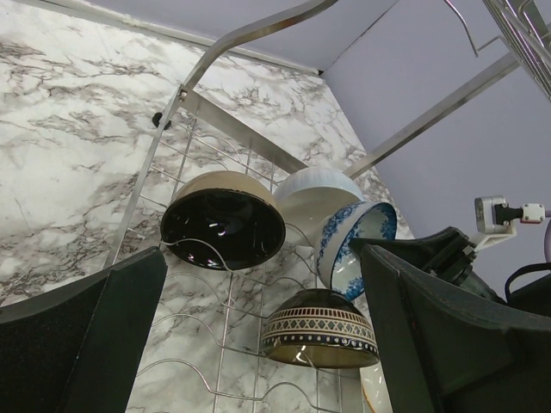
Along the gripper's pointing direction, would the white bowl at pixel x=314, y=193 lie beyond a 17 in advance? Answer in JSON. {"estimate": false}
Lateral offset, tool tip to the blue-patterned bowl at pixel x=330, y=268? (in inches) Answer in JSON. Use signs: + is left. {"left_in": -2.3}
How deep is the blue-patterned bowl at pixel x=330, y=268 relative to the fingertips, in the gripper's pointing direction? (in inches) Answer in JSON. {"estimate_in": 3.4}
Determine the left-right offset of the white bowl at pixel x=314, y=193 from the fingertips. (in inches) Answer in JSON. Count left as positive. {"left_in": -1.9}
